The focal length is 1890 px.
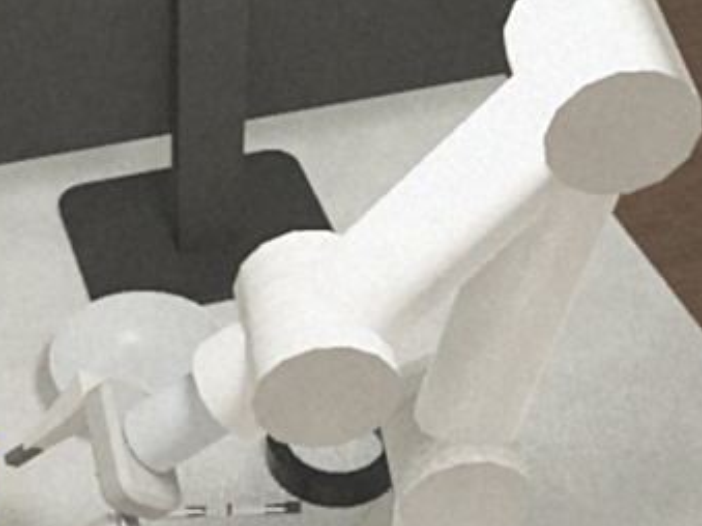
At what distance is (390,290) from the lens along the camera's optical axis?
109.8 cm

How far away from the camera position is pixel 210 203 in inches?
61.07

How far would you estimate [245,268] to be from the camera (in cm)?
116.3

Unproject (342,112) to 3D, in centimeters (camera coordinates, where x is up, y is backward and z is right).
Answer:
(13.9, -174.7, -0.8)

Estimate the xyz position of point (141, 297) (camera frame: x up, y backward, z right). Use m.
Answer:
(-0.027, -1.505, -0.167)

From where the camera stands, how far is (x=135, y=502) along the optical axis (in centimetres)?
118.1

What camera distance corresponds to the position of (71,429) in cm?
125.9

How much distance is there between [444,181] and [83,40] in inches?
17.73

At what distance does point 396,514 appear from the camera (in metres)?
1.31

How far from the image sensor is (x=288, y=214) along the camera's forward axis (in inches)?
64.02

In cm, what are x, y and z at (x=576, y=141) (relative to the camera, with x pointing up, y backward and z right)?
(6.6, -103.6, 12.3)

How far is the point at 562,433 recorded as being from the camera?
4.842 feet

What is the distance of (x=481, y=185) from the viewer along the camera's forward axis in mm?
1068
